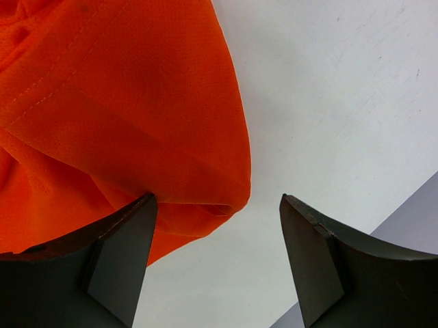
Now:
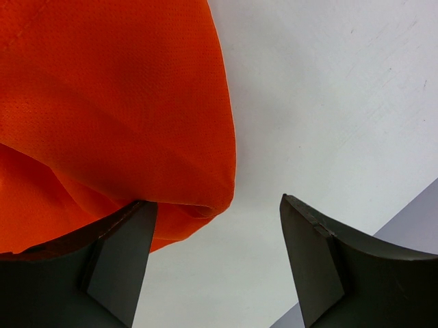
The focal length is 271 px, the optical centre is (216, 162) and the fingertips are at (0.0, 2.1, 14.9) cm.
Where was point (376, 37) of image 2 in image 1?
[364, 24]
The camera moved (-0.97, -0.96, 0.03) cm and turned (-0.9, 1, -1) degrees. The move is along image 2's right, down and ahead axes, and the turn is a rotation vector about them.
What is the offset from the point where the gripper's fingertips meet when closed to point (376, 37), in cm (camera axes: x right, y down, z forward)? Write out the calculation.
In image 1: (364, 24)
Lens distortion: small
Corrected for the turn = (364, 24) rotated by (0.9, -1, 1) degrees = (361, 22)
Parallax in x = 361 - 376 = -15 px
Pixels from centre = 361 - 216 = 145 px
Depth = (focal length * move right - pixels from centre * move ahead) / parallax = (271 * (-0.97) - 145 * 0.03) / (-15) = (-262.87 - 4.35) / (-15) = -267.22 / (-15) = 17.8 cm
Right of the camera ≈ 10.7 cm
Down from the camera ≈ -8.4 cm
Offset = (right, down, depth) - fingertips = (10.7, -8.4, 17.8) - (0.0, 2.1, 14.9) = (10.7, -10.5, 2.9) cm
Between the fingers? no
